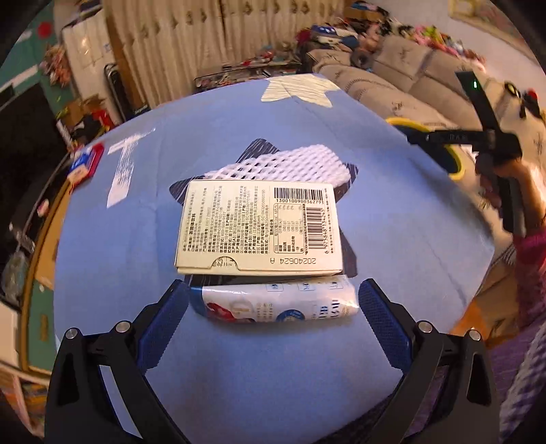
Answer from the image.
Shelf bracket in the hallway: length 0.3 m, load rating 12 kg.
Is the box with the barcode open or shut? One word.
Shut
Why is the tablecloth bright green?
It isn't green; it's blue.
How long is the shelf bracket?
0.3 m
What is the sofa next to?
The sofa is next to the table with the blue covering.
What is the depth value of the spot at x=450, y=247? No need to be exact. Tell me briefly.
17 cm, roughly.
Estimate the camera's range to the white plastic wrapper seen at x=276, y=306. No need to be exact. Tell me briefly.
Around 13 cm.
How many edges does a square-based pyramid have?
A square-based pyramid has eight edges.
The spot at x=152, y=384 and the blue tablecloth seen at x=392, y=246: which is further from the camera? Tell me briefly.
The blue tablecloth seen at x=392, y=246 is further.
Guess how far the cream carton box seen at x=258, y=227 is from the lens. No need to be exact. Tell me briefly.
I'd say 14 cm.
